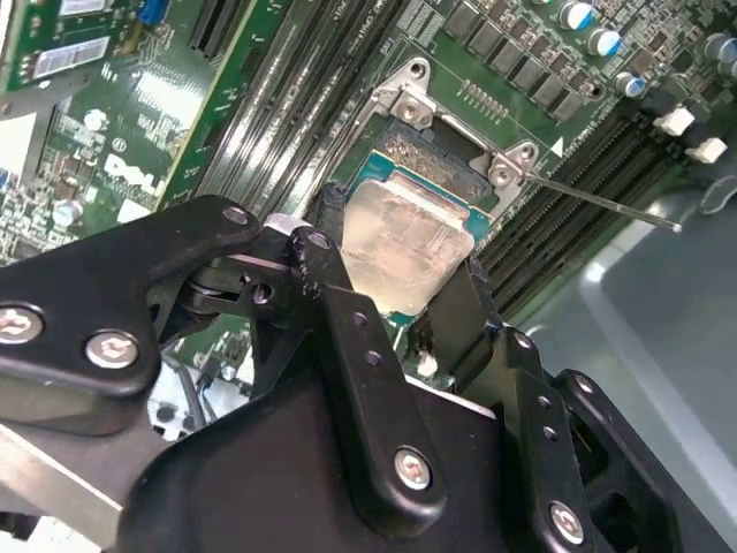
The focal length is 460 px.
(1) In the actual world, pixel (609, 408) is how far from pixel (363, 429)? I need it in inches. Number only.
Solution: 2.9
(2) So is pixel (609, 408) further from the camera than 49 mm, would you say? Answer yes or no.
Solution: Yes
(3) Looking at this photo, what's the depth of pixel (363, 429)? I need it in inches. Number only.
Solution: 2.5
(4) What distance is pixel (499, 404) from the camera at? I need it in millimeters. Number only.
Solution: 97
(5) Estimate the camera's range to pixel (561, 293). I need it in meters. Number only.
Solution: 0.222
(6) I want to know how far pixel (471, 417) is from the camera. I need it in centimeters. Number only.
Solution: 8.9
